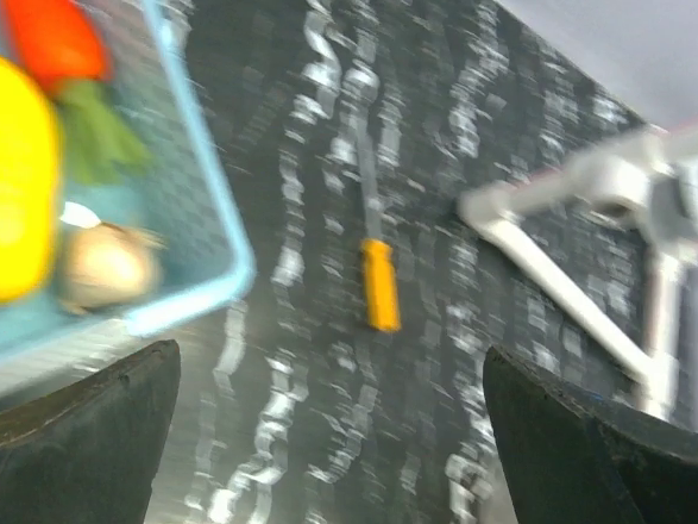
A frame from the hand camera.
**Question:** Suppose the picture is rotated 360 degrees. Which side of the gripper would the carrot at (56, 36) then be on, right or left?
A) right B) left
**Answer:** B

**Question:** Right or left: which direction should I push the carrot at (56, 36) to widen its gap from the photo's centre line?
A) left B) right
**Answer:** A

